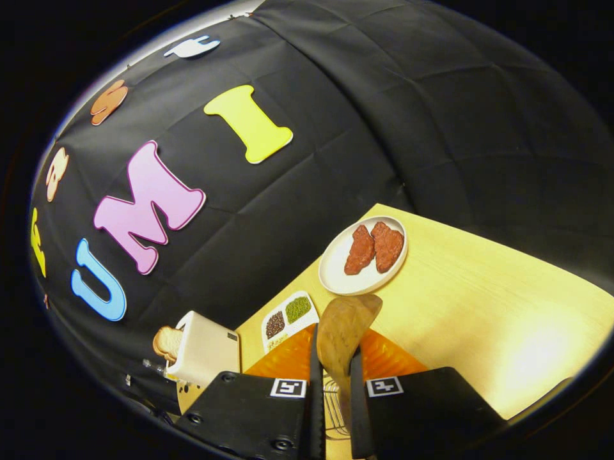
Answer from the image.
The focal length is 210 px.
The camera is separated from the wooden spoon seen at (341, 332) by 98mm.
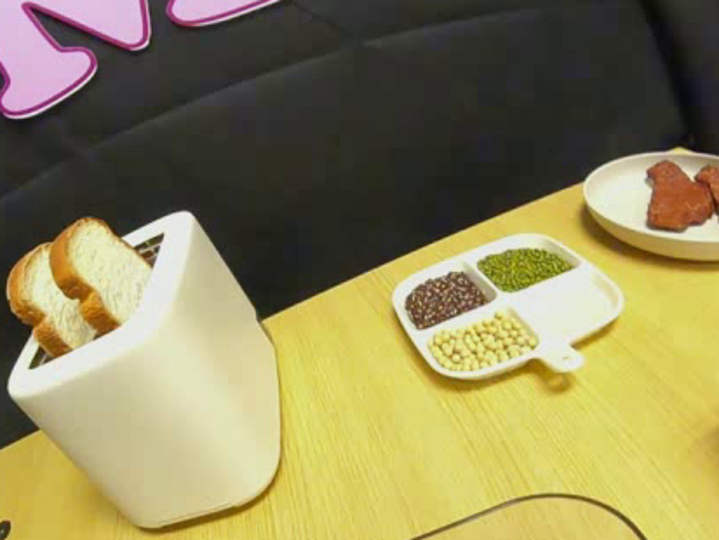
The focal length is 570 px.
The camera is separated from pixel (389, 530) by 293mm.
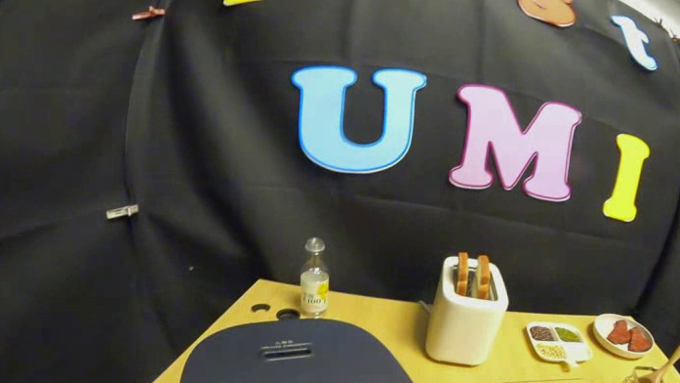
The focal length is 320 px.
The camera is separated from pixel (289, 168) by 779mm.
